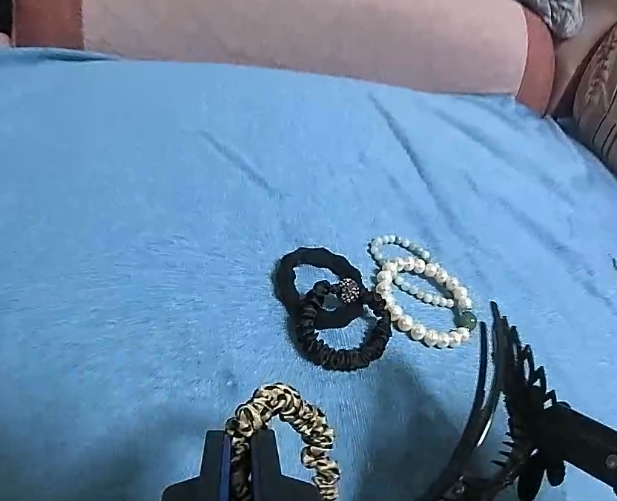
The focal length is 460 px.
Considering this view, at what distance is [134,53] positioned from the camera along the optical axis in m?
0.49

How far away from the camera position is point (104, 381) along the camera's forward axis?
191mm

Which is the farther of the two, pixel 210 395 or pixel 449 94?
pixel 449 94

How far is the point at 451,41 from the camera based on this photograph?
0.57m

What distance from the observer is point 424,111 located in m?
0.52

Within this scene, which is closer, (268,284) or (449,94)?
(268,284)

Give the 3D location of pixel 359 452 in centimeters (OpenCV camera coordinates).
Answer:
(2.6, 9.5, 20.1)

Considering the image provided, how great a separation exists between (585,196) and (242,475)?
55.8cm

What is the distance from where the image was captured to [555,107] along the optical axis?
2.295 ft

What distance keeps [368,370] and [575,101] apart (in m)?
0.70

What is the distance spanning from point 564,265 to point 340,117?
257 millimetres

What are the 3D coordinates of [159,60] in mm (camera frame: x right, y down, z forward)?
(-171, -238, 500)

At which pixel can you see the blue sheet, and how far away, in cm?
(23, 202), 26.0 cm

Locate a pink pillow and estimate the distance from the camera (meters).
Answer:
(282, 10), 0.503 meters

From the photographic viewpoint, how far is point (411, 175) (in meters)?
0.40

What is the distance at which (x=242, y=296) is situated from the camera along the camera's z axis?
0.25 m

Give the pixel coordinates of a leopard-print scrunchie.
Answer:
(305, 425)

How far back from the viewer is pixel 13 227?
0.796 feet

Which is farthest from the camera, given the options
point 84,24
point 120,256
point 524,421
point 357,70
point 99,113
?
point 357,70

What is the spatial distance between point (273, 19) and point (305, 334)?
427mm
